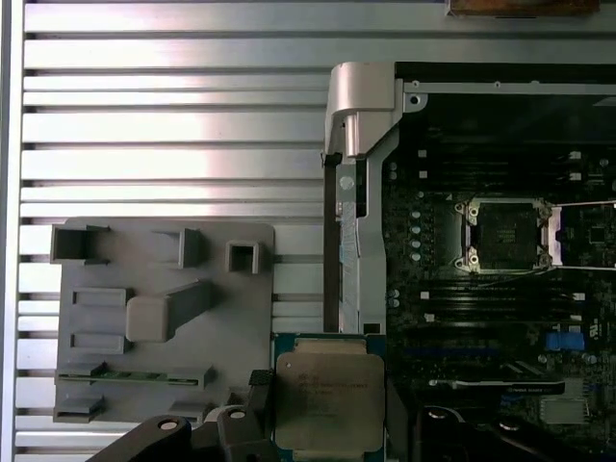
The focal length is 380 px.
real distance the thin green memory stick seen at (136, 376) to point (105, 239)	143 mm
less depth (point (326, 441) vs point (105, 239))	Point (326, 441)
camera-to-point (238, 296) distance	391 mm
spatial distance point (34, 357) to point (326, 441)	388 mm
